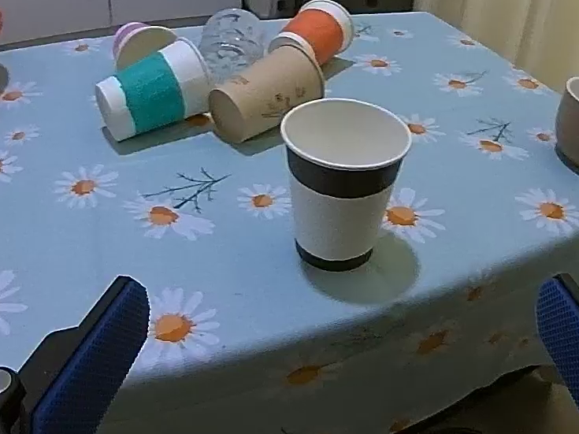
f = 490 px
Is it the teal-banded cup near x=161, y=90 or the black-and-white cup near x=345, y=146 that's farther from the camera? the teal-banded cup
From the camera, how far is the brown paper cup near x=284, y=79 in centimeters? 41 cm
Length of the black-and-white cup near x=345, y=146 (longest side) in centimeters? 11 cm
Determine whether the black-and-white cup near x=345, y=146 is narrower than 10 cm. Reply YES or NO. YES
